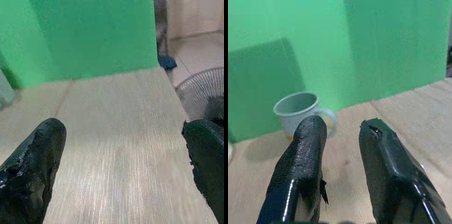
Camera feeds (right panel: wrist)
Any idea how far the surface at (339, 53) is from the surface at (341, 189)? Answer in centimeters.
Around 26.1 cm, point to point.
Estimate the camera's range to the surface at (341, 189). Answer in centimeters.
Roughly 26.6 cm from the viewpoint.
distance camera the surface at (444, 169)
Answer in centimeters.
It's about 27.5 cm away.
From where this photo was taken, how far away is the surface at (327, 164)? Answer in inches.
Close to 12.3 in.
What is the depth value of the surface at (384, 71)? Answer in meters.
Estimated at 0.443 m.
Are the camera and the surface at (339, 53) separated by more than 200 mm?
yes
